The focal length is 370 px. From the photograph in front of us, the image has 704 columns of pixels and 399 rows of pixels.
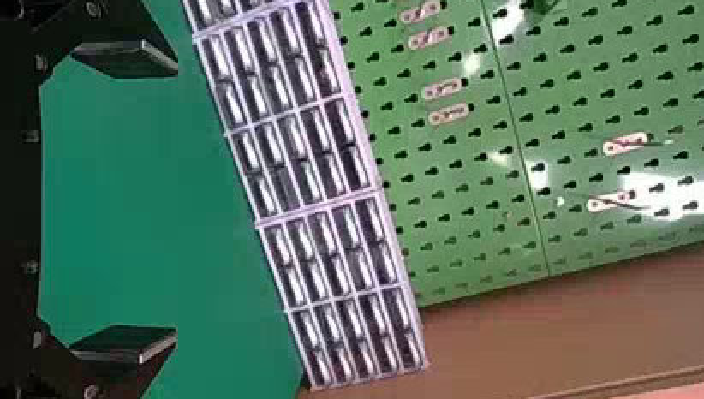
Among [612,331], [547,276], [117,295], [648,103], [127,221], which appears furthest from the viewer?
[547,276]

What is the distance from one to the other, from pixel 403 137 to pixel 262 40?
31.8 cm

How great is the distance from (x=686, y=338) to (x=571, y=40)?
0.52 metres

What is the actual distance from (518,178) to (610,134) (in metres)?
0.18

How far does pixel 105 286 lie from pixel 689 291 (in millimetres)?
844

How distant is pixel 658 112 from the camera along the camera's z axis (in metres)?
0.68

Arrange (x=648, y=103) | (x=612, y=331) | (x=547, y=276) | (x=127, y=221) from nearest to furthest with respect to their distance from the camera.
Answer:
(x=127, y=221) → (x=612, y=331) → (x=648, y=103) → (x=547, y=276)

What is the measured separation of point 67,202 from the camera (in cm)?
32.8

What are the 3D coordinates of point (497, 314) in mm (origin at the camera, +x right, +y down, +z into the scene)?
(293, 232, 742)

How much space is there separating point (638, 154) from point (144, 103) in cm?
83.7

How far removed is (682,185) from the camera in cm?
69.4

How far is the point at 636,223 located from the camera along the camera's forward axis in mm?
719

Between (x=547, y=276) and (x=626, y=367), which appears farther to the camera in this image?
(x=547, y=276)

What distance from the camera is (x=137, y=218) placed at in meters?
0.40

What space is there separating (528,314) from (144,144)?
27.85 inches

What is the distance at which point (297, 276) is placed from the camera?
652 millimetres

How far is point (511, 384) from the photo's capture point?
1.799ft

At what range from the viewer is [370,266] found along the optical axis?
2.071 ft

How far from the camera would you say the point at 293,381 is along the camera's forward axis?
0.65 metres

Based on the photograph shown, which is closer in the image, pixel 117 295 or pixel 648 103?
pixel 117 295

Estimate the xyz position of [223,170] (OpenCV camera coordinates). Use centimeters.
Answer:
(-20.9, -4.7, 60.1)

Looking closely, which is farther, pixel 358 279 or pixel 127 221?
pixel 358 279

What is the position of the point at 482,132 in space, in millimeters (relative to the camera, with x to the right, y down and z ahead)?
(255, -131, 727)
